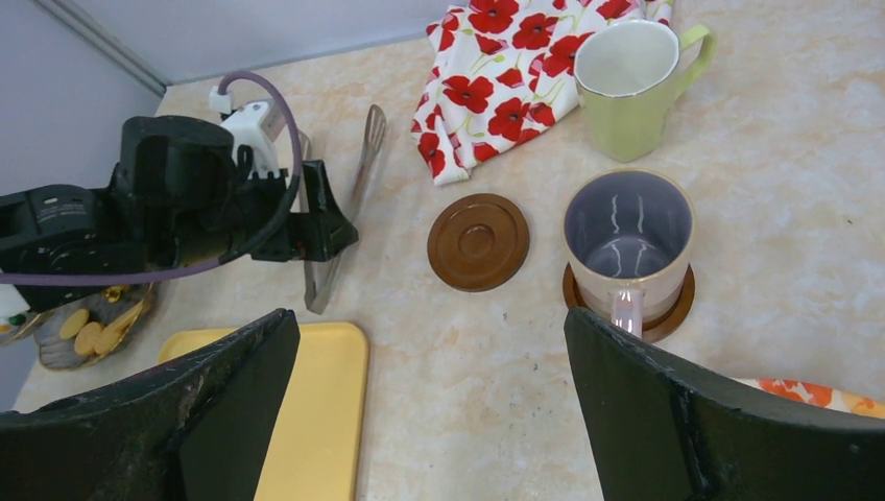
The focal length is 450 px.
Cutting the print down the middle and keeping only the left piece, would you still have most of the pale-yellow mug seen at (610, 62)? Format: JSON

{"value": "no"}

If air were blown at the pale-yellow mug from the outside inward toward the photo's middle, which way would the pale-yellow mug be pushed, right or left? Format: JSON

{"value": "left"}

